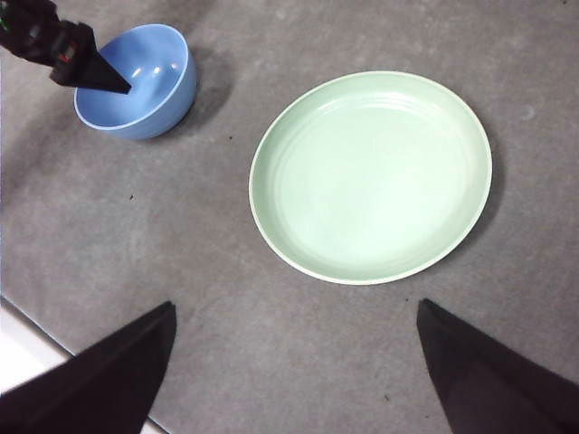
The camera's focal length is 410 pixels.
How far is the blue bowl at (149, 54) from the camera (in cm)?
45.0
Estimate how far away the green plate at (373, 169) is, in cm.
33.1
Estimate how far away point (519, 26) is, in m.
0.384
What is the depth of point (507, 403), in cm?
7.9
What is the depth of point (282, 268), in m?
0.354
